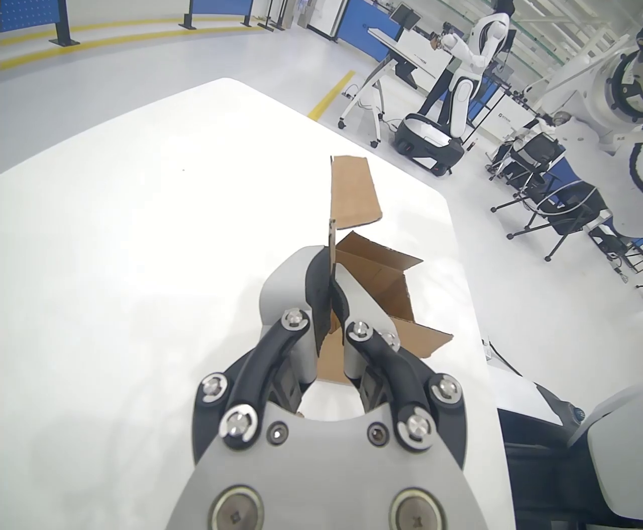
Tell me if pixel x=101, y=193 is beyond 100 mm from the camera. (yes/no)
yes
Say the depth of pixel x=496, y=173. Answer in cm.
Seen from the camera, pixel x=496, y=173 lies at a depth of 350.2 cm.
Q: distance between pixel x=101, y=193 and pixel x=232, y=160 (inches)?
The segment joining pixel x=101, y=193 and pixel x=232, y=160 has a length of 6.7 in.
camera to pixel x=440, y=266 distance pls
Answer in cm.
Pixel x=440, y=266 is at a depth of 41.2 cm.
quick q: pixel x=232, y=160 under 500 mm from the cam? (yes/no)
yes
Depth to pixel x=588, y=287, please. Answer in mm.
The estimated depth of pixel x=588, y=287 from the camera is 2533 mm.
